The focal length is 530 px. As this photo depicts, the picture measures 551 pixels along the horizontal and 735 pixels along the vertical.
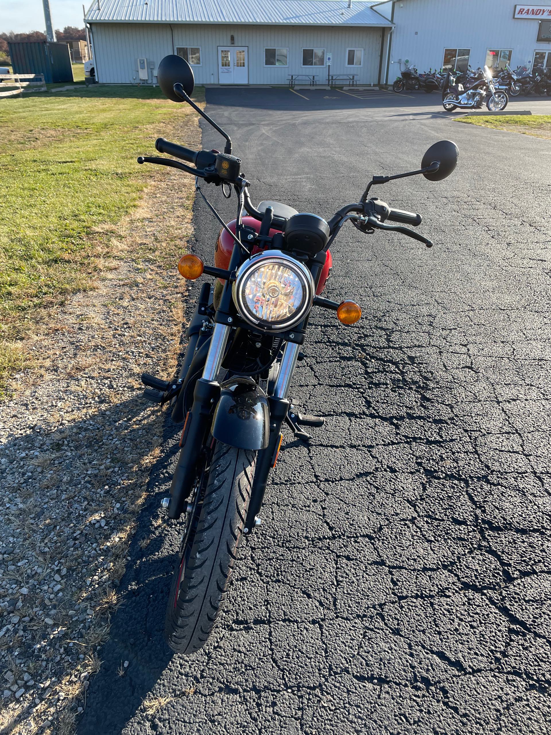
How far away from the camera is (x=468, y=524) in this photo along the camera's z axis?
271 cm

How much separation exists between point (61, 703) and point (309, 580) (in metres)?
1.07

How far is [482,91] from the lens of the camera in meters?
22.4

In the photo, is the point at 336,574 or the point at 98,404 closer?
the point at 336,574

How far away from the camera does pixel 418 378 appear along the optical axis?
3.96 m

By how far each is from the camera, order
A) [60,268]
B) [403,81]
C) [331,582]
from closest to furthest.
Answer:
[331,582] < [60,268] < [403,81]

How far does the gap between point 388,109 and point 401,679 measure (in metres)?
22.9

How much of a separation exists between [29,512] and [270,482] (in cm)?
126

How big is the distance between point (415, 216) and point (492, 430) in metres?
1.63

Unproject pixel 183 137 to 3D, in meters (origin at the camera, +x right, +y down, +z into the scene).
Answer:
(-2.27, -5.67, 12.95)

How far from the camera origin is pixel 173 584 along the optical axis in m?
2.19

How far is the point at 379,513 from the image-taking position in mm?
2773

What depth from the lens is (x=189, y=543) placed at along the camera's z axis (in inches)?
81.0

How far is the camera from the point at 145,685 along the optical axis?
6.40 feet

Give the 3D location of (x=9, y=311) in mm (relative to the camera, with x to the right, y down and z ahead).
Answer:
(-2361, -495, 4660)

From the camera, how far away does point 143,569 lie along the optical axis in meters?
2.38

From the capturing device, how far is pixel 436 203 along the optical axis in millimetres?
8109

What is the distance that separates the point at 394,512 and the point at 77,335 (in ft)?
9.66

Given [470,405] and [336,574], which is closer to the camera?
[336,574]

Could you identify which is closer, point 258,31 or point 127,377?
point 127,377

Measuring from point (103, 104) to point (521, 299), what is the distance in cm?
2136

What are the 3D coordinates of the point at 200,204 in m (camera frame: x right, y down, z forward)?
(-1.14, -2.45, 7.93)

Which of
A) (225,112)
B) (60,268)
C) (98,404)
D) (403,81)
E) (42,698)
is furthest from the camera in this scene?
(403,81)
